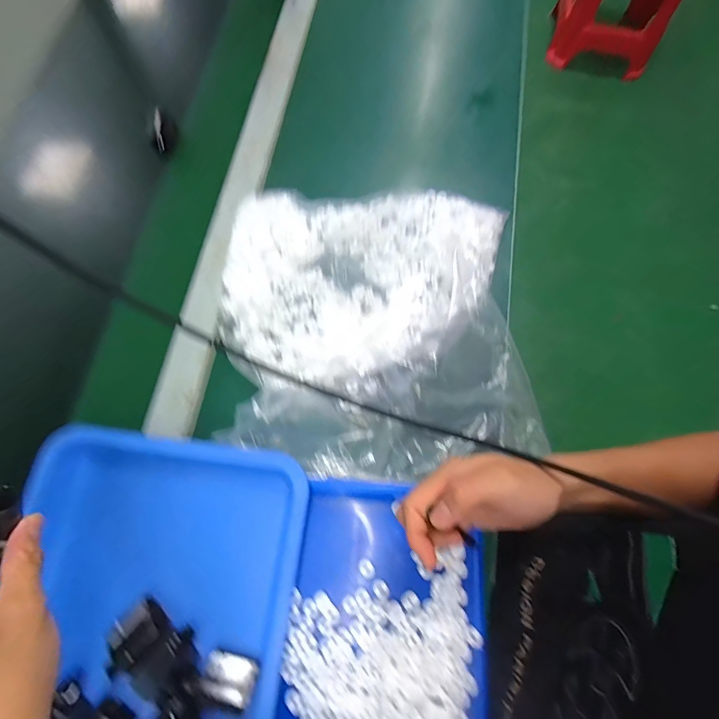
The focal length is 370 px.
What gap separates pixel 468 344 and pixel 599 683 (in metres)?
0.28

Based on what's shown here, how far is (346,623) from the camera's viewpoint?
1.179ft

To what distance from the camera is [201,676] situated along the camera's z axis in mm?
315

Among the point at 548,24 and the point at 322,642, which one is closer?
the point at 322,642

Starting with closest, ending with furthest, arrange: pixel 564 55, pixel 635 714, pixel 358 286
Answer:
pixel 635 714 < pixel 358 286 < pixel 564 55

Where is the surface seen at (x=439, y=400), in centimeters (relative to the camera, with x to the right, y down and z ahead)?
(8.7, 4.4, 40.3)

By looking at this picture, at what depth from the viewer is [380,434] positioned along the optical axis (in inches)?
15.82

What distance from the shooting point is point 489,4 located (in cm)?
78.9

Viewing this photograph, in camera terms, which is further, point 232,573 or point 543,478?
point 232,573

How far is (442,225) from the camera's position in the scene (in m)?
0.48

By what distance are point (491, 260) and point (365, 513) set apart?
0.33 m

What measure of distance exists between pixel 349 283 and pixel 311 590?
340 millimetres

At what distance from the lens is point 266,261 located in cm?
45.6

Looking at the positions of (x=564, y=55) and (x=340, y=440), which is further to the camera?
(x=564, y=55)

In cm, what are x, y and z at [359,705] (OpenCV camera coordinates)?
(0.0, 30.8, 33.0)

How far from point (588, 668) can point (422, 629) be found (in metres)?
0.16

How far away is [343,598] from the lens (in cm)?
36.5

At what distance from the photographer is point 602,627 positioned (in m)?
0.23

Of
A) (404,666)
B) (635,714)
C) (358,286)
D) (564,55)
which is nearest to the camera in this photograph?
(635,714)

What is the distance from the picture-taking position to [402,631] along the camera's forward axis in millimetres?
353

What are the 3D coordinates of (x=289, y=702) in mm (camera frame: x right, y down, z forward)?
(-64, 315, 341)

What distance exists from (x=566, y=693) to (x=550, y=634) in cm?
4.1

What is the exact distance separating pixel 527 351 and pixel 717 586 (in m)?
1.63
